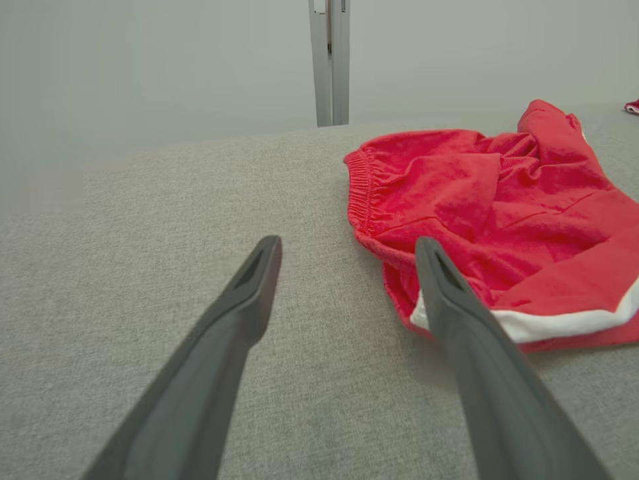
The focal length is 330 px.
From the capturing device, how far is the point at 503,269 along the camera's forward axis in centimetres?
18.8

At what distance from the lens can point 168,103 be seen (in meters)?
0.654

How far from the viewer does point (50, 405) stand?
16.6cm

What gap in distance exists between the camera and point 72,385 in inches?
6.81

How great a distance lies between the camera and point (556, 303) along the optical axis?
0.455 feet

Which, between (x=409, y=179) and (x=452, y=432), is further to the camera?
(x=409, y=179)

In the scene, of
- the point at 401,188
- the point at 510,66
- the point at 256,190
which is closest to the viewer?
the point at 401,188

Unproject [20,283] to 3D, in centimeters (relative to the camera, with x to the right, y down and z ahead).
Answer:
(-20.7, 3.0, 23.2)

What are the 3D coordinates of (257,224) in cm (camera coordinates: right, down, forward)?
(-4.7, -1.3, 25.7)

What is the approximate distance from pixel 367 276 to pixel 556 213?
14.5 cm

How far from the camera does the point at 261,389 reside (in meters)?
0.165

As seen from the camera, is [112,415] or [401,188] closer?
[112,415]

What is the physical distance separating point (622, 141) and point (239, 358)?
0.476 meters

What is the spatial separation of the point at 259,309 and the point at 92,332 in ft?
0.548

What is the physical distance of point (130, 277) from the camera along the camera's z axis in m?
0.226

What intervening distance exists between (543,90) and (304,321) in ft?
3.070

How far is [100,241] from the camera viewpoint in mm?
258

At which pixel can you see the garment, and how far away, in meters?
(532,220), 0.213 meters
